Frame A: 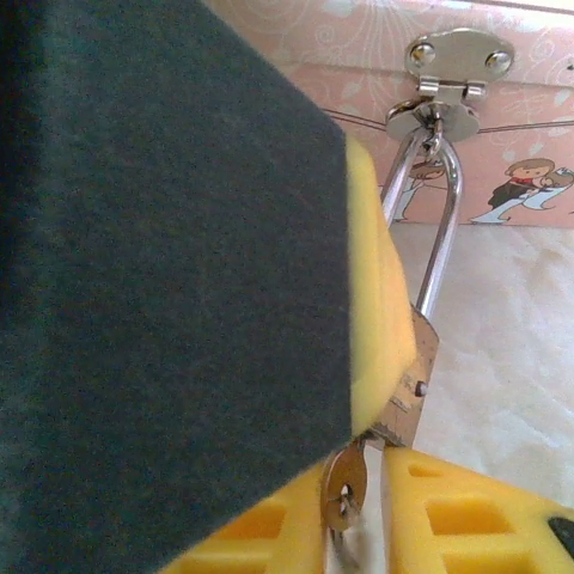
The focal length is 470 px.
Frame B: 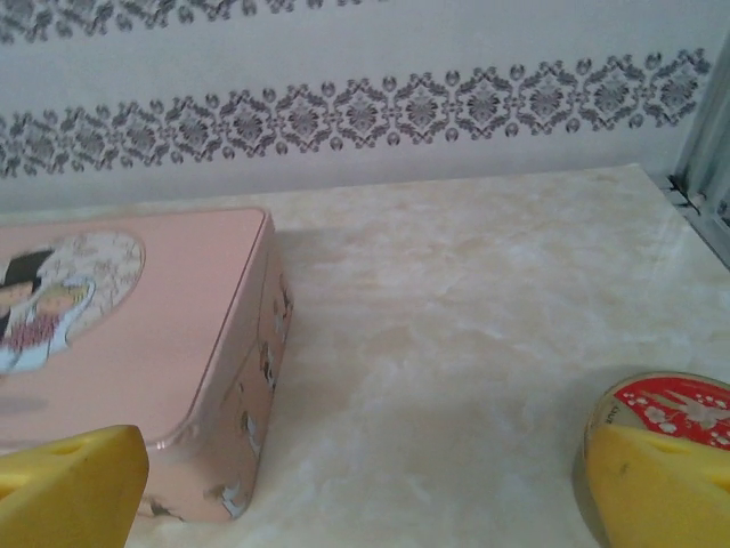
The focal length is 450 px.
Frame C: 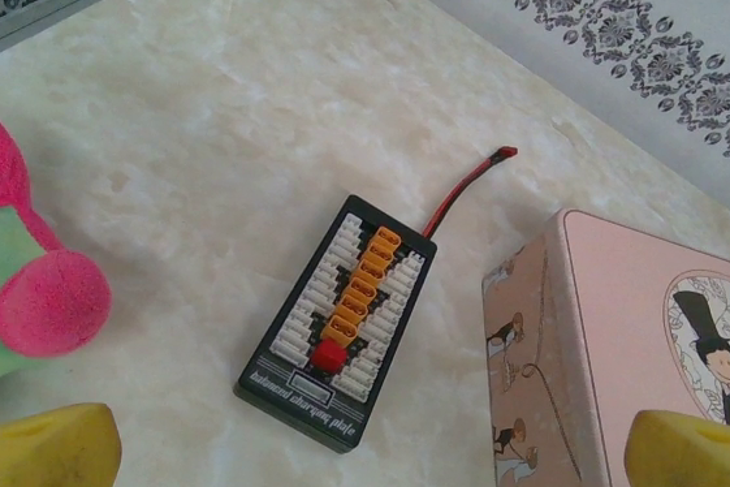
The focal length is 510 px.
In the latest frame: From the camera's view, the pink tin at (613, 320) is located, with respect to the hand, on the right.
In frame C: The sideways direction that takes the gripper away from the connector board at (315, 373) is right.
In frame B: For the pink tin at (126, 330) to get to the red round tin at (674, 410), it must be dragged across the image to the right.
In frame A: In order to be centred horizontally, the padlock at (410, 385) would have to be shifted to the left.
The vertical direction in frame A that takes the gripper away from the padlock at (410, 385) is down.
